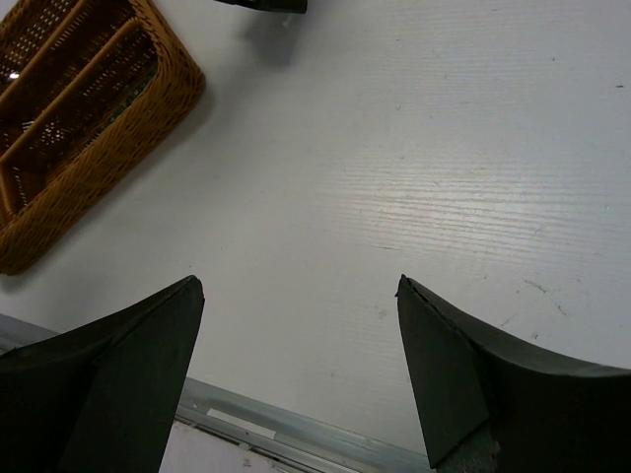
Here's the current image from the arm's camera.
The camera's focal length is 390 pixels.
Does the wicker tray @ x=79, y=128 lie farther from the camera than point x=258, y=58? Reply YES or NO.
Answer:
YES
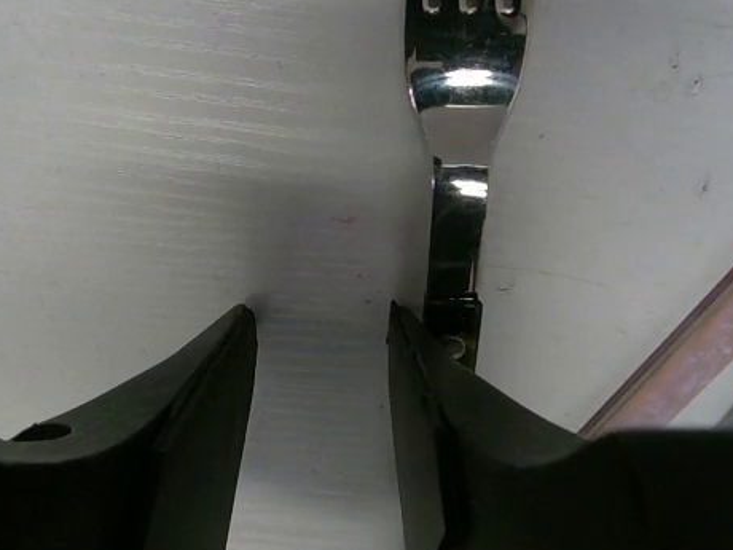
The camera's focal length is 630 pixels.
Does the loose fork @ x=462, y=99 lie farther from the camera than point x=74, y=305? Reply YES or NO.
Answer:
NO
